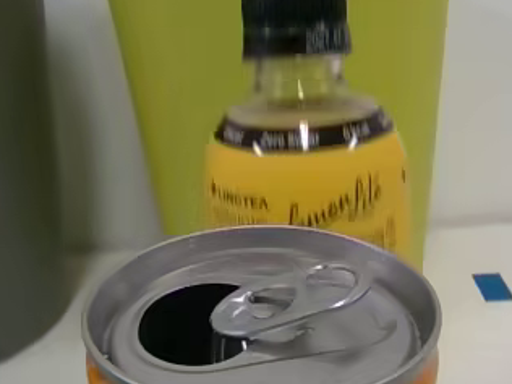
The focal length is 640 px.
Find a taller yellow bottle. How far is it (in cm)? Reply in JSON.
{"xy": [300, 141], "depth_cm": 17.0}
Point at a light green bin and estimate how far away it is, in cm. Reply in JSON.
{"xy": [177, 18], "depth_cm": 29.4}
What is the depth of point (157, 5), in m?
0.296
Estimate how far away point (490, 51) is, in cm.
46.9
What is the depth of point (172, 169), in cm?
34.7
